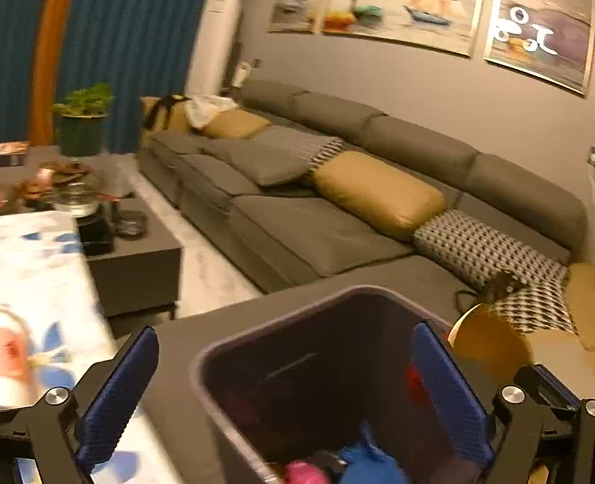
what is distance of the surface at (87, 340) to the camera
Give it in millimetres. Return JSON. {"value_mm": 255}
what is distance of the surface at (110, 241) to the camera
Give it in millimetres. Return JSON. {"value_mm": 798}
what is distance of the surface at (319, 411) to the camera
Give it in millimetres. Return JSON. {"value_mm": 375}
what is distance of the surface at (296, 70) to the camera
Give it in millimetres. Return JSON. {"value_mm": 2451}
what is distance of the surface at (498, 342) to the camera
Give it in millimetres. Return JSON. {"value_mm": 163}
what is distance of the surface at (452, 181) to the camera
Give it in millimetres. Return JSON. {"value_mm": 1536}
